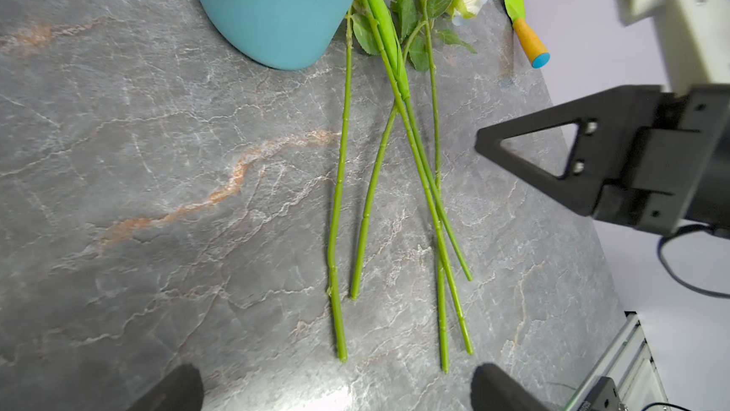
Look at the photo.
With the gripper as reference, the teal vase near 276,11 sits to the left.
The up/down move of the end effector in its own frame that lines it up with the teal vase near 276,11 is 4.5 in up.
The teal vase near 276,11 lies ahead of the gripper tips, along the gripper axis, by 5.5 in.
